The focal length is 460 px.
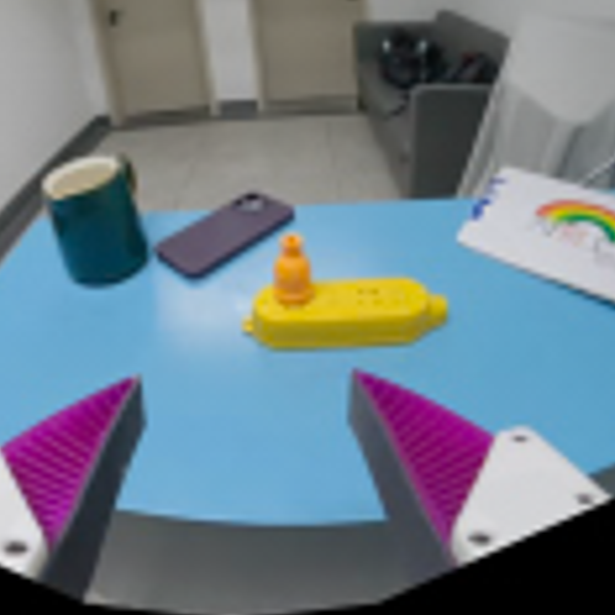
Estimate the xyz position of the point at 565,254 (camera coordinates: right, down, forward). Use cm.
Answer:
(29.2, -4.1, 45.6)

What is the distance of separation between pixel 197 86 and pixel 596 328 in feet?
11.974

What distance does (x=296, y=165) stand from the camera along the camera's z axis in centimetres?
261.6

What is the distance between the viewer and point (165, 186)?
2499 mm

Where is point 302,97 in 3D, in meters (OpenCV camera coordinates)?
(-0.008, -1.674, 3.436)

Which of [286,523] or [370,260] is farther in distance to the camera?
[370,260]

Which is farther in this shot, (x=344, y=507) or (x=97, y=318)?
(x=97, y=318)

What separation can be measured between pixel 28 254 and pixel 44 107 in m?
2.765

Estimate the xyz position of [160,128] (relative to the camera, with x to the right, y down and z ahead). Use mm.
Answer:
(-1139, -1378, 3265)

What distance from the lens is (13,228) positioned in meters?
2.233

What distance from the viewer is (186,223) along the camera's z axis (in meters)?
0.552

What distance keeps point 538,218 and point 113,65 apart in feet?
12.152

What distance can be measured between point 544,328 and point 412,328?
5.35 inches

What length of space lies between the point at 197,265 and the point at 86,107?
11.623ft

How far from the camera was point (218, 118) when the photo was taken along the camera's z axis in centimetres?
337.3

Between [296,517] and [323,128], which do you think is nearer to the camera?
[296,517]

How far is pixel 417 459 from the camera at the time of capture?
0.373 ft

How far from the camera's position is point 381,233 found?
1.705 feet

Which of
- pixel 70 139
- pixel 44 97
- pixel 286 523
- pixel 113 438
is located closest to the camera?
pixel 113 438

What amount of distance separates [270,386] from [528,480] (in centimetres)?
28.8

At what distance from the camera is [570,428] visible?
312 millimetres

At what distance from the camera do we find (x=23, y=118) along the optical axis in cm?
230.6

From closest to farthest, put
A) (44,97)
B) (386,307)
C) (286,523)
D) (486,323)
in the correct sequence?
(286,523) → (386,307) → (486,323) → (44,97)
